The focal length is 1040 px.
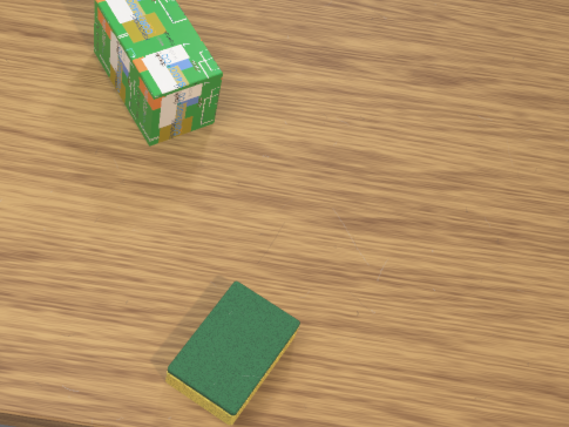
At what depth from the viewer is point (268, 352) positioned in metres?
0.83

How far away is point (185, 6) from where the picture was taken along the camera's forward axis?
1.05 m

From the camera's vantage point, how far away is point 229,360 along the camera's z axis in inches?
32.26

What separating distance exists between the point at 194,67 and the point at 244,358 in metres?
0.26

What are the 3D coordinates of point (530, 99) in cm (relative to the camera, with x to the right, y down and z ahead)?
(24.3, -11.3, 105.6)

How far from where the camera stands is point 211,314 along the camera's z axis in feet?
2.75

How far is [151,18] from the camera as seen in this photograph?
935 millimetres

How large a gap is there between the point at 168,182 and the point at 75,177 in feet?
0.27

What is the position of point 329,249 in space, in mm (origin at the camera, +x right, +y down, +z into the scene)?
(39, 32, 923)

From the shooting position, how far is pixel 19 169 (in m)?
0.91

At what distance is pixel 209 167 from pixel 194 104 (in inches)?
2.31

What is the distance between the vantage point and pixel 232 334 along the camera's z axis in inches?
32.76

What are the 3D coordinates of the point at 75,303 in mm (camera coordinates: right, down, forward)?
(-173, 74, 854)

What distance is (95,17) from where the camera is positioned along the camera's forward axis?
3.133 feet

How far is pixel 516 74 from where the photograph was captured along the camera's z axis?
1.07 meters
